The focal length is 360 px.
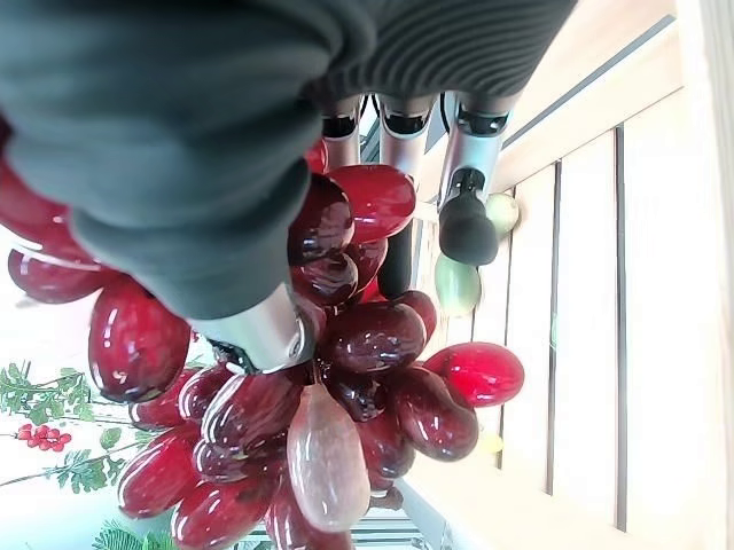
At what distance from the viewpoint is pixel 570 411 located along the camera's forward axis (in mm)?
355

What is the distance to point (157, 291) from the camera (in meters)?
0.066

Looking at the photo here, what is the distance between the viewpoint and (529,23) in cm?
6.7

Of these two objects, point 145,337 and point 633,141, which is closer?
point 145,337

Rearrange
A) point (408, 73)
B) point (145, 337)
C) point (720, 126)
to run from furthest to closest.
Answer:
1. point (720, 126)
2. point (145, 337)
3. point (408, 73)

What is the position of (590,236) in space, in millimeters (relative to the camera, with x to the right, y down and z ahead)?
(243, -56, 367)

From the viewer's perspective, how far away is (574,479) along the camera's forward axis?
340 mm

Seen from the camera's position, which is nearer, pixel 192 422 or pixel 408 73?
pixel 408 73

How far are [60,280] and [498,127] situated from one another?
0.425 feet

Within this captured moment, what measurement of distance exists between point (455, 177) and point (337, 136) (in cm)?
4.8

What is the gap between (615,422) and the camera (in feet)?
1.022

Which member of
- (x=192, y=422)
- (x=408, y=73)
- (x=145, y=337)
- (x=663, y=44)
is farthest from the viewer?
(x=663, y=44)

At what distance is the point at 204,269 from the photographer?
6.1 cm

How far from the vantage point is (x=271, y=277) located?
71 millimetres

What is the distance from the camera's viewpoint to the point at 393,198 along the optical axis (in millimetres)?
110

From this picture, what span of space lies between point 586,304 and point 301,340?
1.184ft

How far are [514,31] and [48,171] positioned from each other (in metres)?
0.080

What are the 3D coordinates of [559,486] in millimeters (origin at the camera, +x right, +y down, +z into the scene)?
(204, 190, 355)

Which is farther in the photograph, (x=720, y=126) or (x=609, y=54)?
(x=609, y=54)

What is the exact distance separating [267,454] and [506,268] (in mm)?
448

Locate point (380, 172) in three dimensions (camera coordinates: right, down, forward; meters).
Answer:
(0.009, -0.037, 0.113)

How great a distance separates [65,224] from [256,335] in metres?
0.047

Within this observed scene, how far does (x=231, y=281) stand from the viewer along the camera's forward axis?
0.065 metres
